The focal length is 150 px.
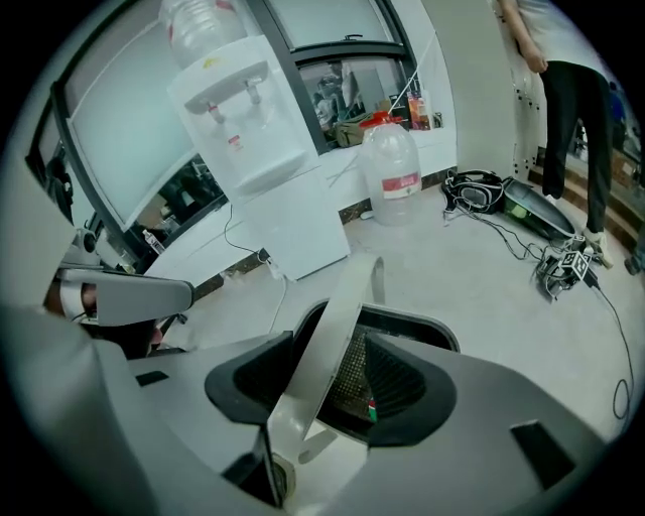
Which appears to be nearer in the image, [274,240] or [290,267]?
[274,240]

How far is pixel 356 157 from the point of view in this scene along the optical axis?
69.0 centimetres

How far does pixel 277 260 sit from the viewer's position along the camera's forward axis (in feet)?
1.936

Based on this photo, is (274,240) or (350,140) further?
(350,140)

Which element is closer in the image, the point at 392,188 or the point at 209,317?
the point at 392,188

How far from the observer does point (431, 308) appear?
16.14 inches

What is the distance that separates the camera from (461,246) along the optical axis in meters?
0.510

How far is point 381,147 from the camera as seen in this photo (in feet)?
1.655

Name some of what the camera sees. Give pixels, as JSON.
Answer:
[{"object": "handle", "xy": [339, 332]}]

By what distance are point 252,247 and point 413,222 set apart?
889mm

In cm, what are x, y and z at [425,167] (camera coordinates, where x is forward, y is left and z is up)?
(81.7, -66.8, 61.6)

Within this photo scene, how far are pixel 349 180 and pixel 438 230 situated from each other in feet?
1.693

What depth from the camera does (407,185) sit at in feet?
1.876

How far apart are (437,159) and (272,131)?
3.562 ft

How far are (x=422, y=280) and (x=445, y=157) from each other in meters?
1.007

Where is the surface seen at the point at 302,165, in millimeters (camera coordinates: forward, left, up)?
(403, 67, 277)

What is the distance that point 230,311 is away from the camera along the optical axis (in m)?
0.702

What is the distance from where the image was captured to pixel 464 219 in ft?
1.954
